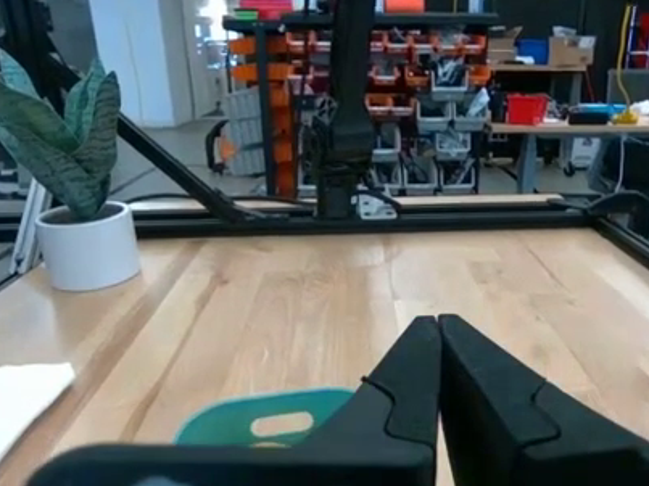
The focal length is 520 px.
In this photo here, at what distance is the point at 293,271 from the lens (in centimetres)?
59.3

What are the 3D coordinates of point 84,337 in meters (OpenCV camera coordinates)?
(-0.207, 0.083, 0.485)

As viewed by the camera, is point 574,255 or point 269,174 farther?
point 269,174

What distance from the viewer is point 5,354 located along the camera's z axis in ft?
1.516

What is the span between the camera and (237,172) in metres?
2.970

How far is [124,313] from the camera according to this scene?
20.61 inches

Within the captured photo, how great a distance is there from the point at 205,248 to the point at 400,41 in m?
1.798

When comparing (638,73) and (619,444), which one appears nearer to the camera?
(619,444)

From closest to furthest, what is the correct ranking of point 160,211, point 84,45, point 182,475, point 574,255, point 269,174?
point 182,475 → point 574,255 → point 160,211 → point 269,174 → point 84,45

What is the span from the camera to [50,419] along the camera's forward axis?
0.382 metres

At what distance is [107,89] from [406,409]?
52.2 centimetres

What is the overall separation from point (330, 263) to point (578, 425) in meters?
0.549

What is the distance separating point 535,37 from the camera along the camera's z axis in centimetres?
347.7

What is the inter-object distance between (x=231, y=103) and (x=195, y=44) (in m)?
2.476

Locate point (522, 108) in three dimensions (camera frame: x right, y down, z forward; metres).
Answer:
(0.851, -0.578, 2.180)

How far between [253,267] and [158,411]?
24.4 centimetres

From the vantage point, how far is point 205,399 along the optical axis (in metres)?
0.394

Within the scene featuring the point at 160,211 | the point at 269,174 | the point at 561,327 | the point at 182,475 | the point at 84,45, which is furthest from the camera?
the point at 84,45

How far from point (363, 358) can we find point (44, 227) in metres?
0.350

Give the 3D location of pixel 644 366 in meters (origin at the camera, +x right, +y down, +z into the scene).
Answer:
(0.246, 0.095, 0.376)

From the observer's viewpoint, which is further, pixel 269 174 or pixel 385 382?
pixel 269 174

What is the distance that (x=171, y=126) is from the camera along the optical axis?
488.5 cm

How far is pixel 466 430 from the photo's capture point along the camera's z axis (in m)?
0.078
